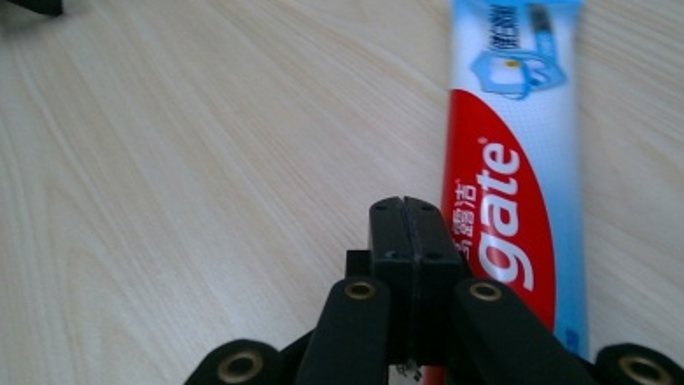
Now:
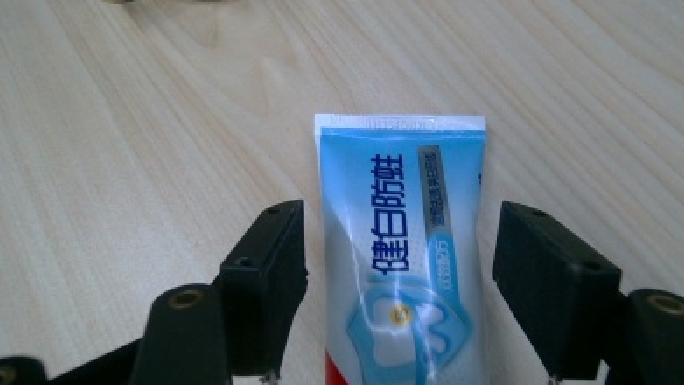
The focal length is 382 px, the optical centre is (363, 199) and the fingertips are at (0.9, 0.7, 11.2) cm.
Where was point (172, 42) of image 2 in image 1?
out of view
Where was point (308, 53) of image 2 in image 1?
out of view
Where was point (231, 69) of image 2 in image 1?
[333, 1]
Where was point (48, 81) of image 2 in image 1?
[199, 30]
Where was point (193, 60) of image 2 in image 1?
[303, 1]
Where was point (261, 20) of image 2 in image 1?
out of view
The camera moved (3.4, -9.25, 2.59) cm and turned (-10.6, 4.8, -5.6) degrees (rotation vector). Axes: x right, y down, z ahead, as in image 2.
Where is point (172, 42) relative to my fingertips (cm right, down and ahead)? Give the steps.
Match in image 1: out of view, so can't triangulate
Depth ≈ 16.1 cm
Right of the camera = (x - centre x) · depth / focal length = (172 - 363) · 16.1 / 382 = -8.1 cm
Down from the camera = (y - centre y) · depth / focal length = (42 - 199) · 16.1 / 382 = -6.6 cm
From the fingertips = (right, down, depth) - fingertips = (-8.1, -6.6, 16.1) - (0.9, 0.7, 11.2) = (-9.0, -7.3, 4.9) cm
If I closed now, would that point be between the fingertips? no
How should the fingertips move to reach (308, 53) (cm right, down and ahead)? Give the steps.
Match in image 1: out of view, so can't triangulate
Depth ≈ 15.6 cm
Right of the camera = (x - centre x) · depth / focal length = (308 - 363) · 15.6 / 382 = -2.2 cm
Down from the camera = (y - centre y) · depth / focal length = (53 - 199) · 15.6 / 382 = -6.0 cm
From the fingertips = (right, down, depth) - fingertips = (-2.2, -6.0, 15.6) - (0.9, 0.7, 11.2) = (-3.1, -6.7, 4.4) cm
If I closed now, would that point be between the fingertips? no
